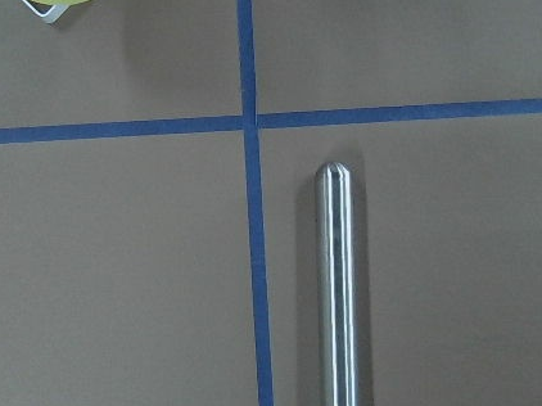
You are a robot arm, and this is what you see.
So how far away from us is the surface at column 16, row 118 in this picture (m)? ~0.387 meters
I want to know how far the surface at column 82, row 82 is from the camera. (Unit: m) ~0.390 meters
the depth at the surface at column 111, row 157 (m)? ~0.391 meters
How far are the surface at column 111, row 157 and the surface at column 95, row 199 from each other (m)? ~0.030 meters
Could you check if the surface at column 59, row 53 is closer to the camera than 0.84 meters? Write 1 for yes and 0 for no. 1
